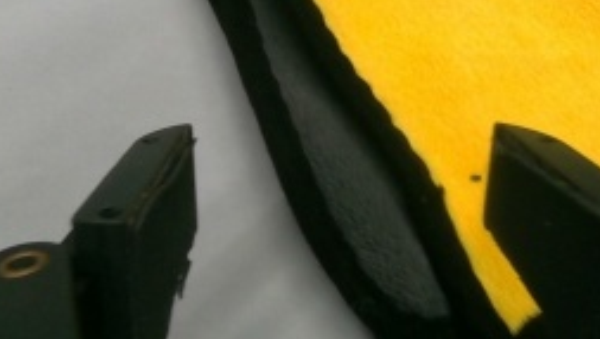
Q: Distance of the spot at (598, 62) from the lens?
A: 0.169 metres
Q: what depth is the spot at (428, 174) at
A: 0.141 metres
Q: Give a pixel on the yellow cloth, and its distance along the optical axis in meters.
A: (518, 24), 0.174 metres
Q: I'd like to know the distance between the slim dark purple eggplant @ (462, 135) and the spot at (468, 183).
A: not in the image
